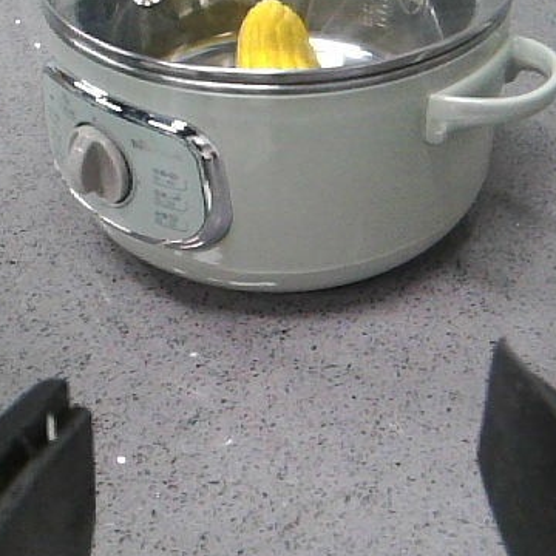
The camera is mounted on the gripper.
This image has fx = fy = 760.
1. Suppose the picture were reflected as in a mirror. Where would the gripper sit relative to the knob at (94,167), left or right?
left
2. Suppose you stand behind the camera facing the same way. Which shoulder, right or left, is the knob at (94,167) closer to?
left
